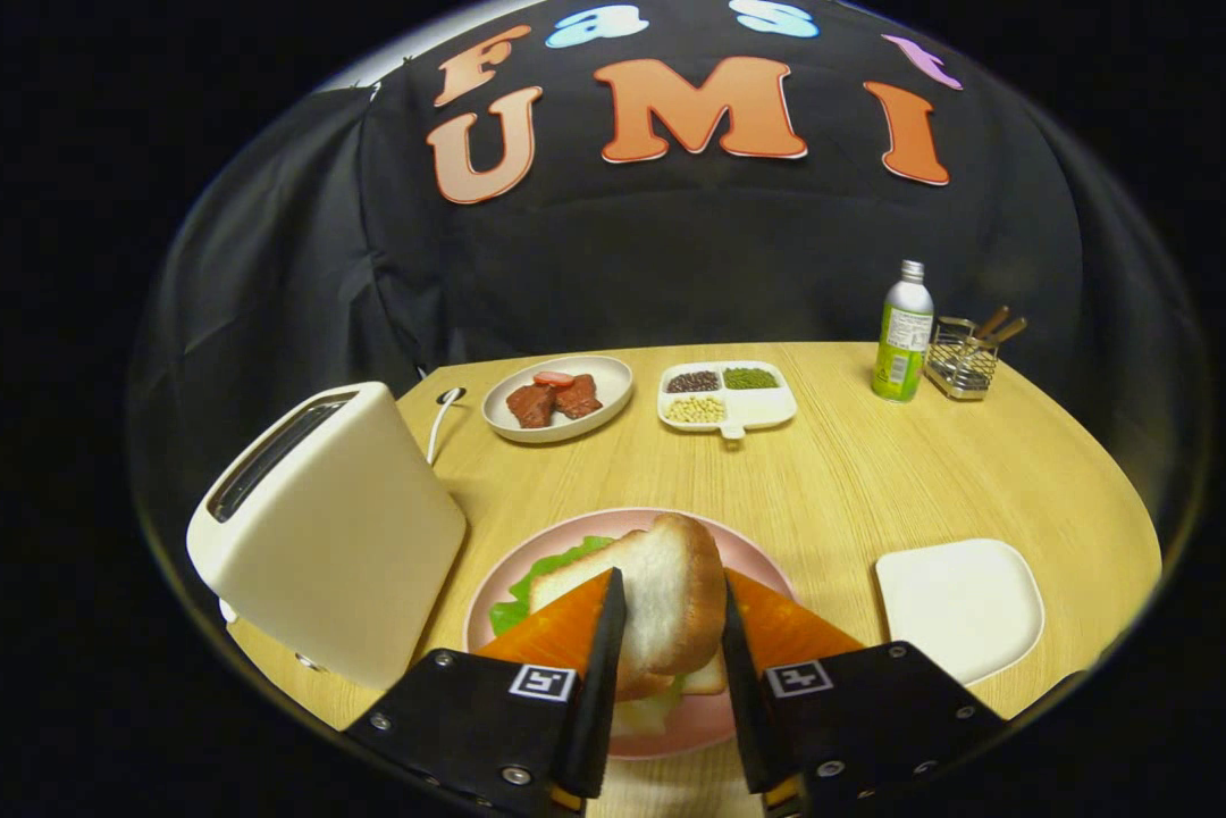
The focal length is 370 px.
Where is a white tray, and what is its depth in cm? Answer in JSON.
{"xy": [761, 407], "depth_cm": 43.7}
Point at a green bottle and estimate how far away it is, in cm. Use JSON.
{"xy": [907, 322], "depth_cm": 37.2}
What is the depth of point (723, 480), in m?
0.350
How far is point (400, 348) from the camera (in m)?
0.763
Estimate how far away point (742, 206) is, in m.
0.564
